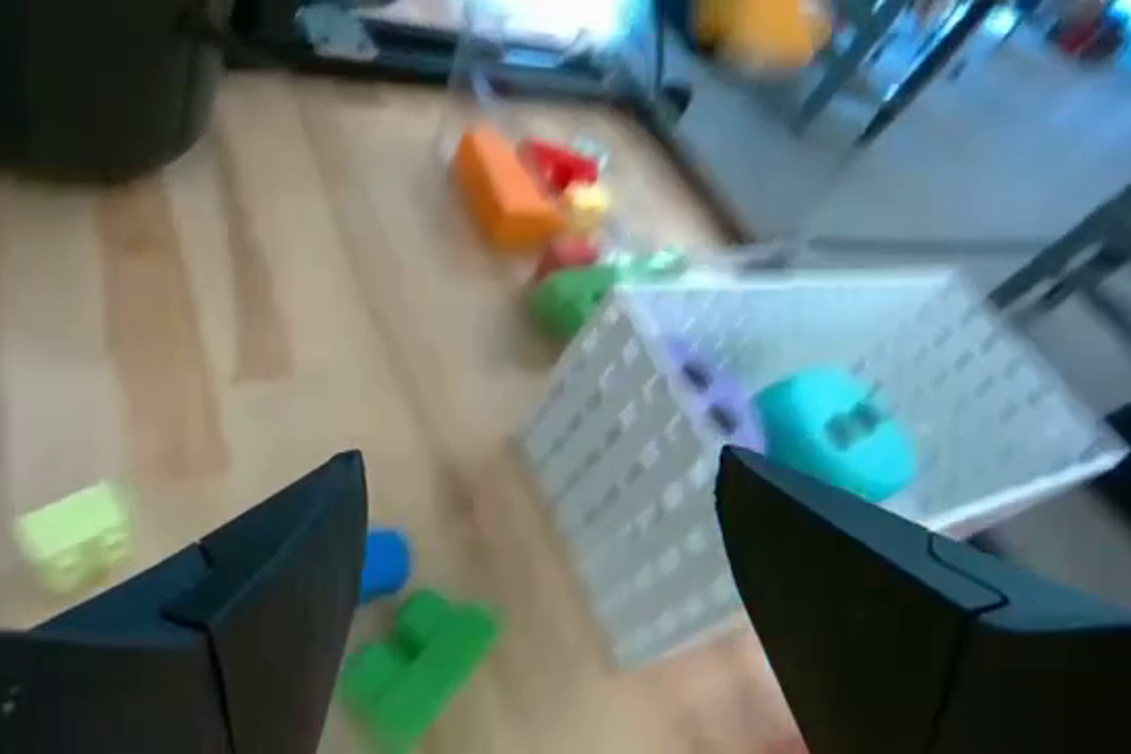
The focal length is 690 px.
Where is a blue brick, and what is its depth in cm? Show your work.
Location: (382, 562)
Opposite edges: (383, 594), (390, 529)
Apparent size = sqrt((390 - 383)**2 + (594 - 529)**2) = 65 px
True size ~ 2.7 cm
Distance = focal length * true size / apparent size = 690 * 2.7 / 65 = 28.7 cm
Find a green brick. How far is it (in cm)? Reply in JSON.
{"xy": [424, 639], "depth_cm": 27.7}
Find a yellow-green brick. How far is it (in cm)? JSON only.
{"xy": [76, 528], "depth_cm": 24.8}
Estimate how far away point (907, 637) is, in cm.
6.5
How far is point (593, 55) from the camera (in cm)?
70.6
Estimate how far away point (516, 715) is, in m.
0.295
